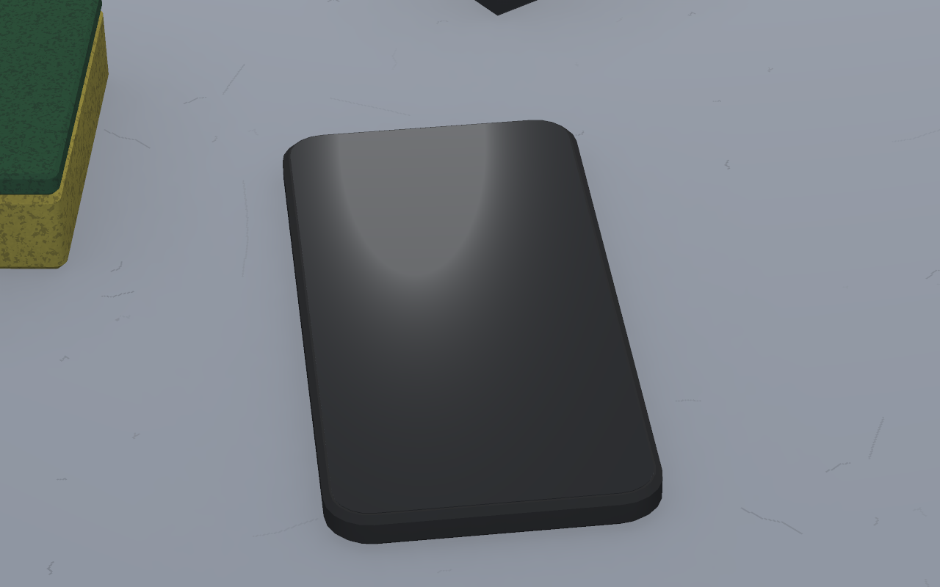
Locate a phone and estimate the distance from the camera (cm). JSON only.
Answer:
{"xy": [463, 336], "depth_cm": 71.4}

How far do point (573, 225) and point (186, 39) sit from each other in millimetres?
143

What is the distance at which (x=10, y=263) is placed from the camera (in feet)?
2.457

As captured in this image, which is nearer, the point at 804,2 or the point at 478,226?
the point at 478,226

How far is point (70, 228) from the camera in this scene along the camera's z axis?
75.6 cm

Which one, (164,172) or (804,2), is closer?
(164,172)

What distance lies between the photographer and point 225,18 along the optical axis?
2.776 ft

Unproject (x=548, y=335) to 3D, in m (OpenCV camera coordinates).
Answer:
(0.018, 0.010, 0.714)

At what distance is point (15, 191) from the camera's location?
73.7 cm

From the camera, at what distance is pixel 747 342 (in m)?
0.725

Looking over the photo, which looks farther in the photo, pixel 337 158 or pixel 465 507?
pixel 337 158

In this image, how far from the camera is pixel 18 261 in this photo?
749mm

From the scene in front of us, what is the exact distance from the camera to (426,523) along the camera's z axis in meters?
0.665

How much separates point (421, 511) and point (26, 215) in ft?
0.451

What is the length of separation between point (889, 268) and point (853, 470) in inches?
3.07

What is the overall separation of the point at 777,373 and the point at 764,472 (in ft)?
0.118

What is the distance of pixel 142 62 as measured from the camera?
0.828 m

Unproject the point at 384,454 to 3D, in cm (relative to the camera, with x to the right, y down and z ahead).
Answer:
(-1.9, 3.5, 68.0)
